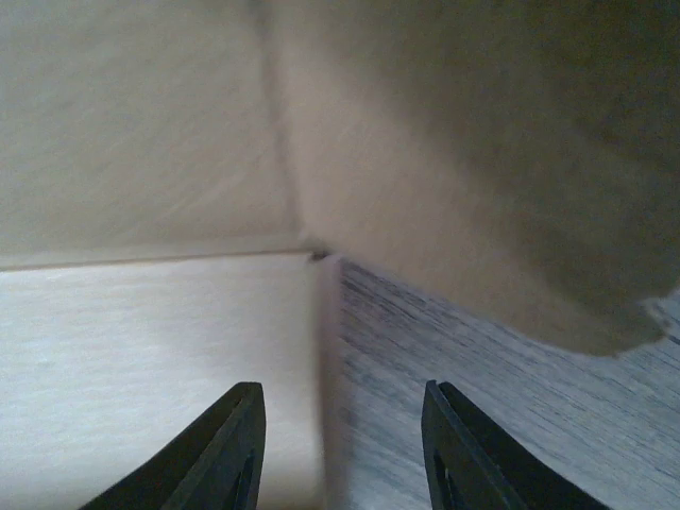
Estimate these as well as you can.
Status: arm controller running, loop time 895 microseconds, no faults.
Query: Estimate the true distance between the spot at pixel (580, 358) and the point at pixel (139, 351). Give it in inches. Number only.
Result: 5.6
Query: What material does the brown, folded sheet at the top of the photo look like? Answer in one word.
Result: Cardboard
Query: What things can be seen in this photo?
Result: Brown cardboard-like panels or flaps, a paler flat panel, a grey streaked surface and two dark gripper fingers.
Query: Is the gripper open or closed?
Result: The gripper is open.
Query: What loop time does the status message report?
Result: The reported loop time is 895 microseconds.
Query: Are the camera and the spot at pixel (58, 109) separated by more than 10 in? Yes or no?
Result: No.
Query: dist the spot at pixel (594, 309) to the spot at pixel (123, 44) (inches)? Number only.
Result: 6.6
Query: What distance is the point at pixel (139, 351) from the camera at (inches)? Number only.
Result: 5.0
